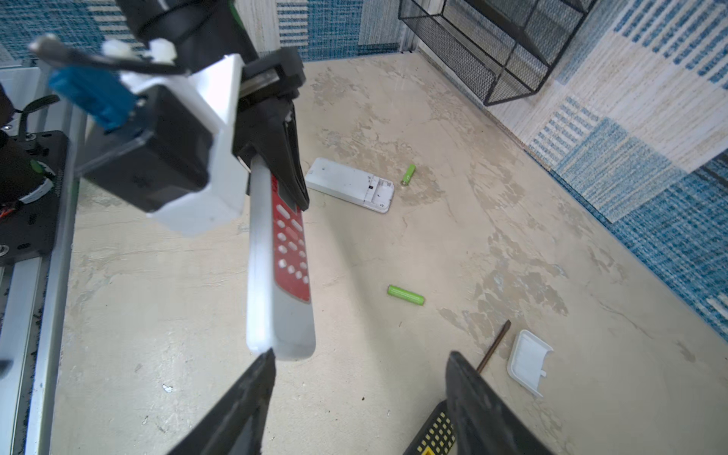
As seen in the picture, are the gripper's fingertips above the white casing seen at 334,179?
no
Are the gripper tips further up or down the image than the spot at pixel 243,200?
down
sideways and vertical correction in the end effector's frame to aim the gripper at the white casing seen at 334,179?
3.3 centimetres to the left and 2.7 centimetres down
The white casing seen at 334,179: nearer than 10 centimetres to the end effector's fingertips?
no
